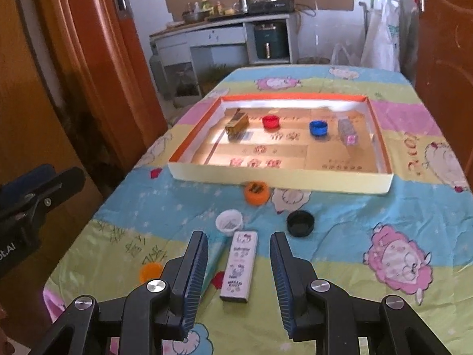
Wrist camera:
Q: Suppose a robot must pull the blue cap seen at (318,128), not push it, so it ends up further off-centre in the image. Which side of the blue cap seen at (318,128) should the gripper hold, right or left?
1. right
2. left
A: 1
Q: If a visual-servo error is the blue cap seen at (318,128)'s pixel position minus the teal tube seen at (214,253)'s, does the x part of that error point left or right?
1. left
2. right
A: 2
